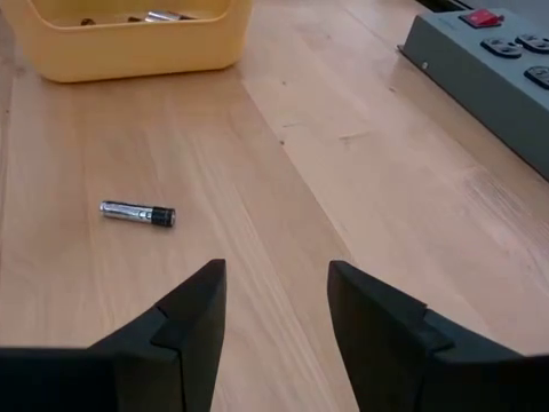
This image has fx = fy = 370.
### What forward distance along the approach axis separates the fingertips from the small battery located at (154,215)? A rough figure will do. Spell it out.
one hundred three millimetres

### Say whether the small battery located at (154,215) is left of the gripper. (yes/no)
yes

